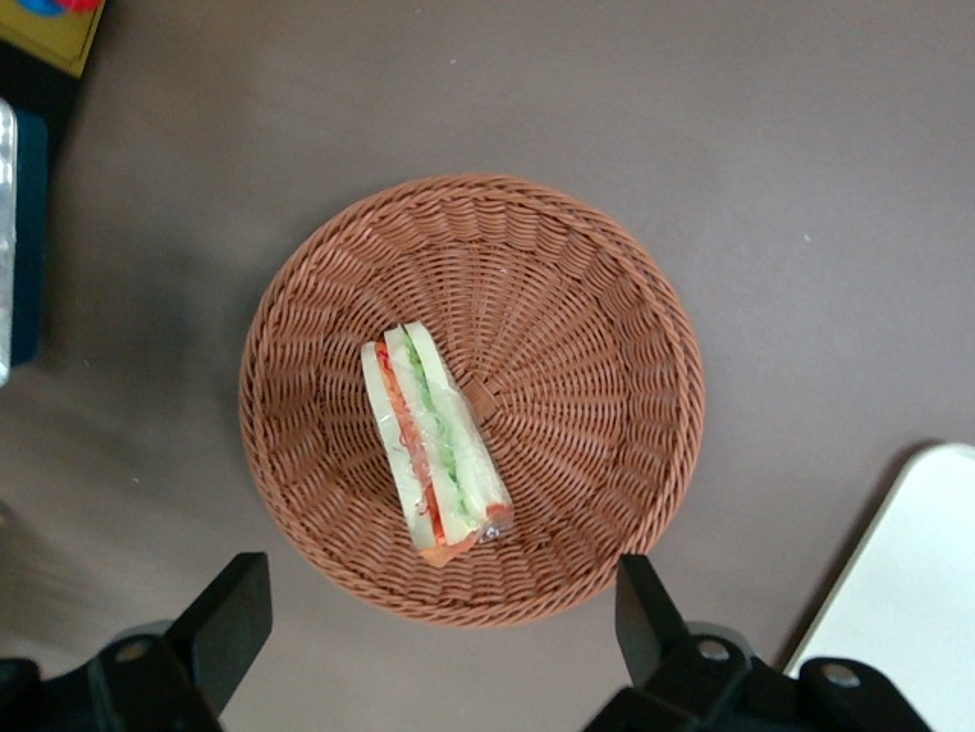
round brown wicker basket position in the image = (610, 304)
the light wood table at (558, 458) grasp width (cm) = No light wood table in this image.
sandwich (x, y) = (436, 443)
